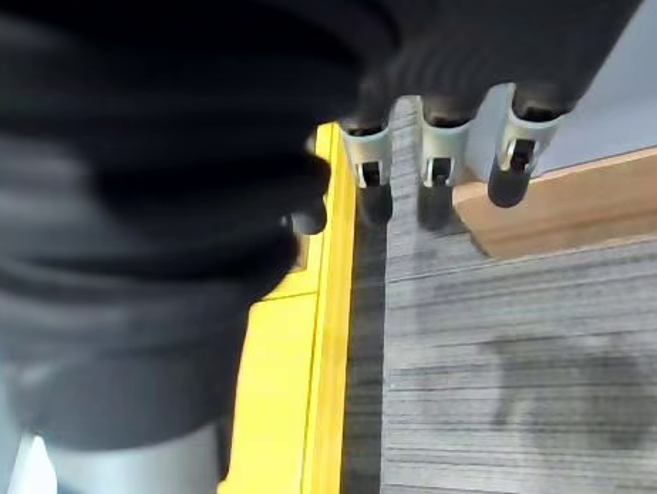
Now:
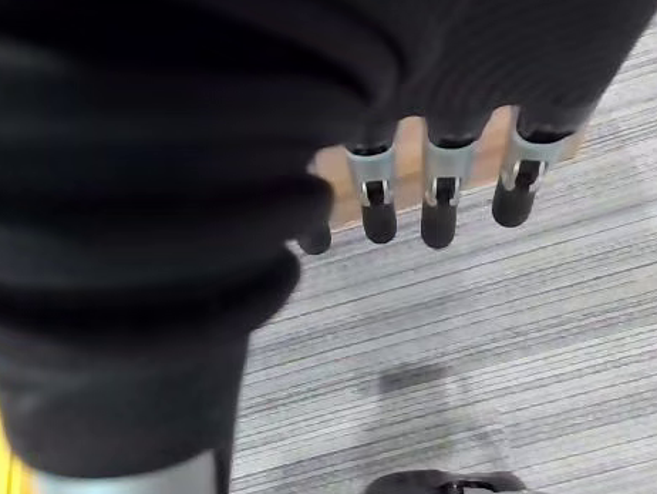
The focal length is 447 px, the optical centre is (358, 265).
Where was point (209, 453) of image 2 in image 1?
on the gripper
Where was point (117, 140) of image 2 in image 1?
on the gripper
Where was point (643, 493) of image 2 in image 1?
out of view
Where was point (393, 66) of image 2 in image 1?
on the gripper
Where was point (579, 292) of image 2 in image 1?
out of view
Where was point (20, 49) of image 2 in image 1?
on the gripper
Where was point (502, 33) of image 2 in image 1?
on the gripper
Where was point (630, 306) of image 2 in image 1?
out of view
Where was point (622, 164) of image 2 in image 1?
out of view
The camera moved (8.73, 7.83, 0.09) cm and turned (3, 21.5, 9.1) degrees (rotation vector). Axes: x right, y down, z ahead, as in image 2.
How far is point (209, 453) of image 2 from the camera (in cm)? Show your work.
Same point in image 1: it moves with the camera, so can't triangulate
Estimated depth ≈ 6.3 cm
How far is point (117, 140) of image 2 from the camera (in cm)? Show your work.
Same point in image 1: it moves with the camera, so can't triangulate
Estimated depth ≈ 4.5 cm
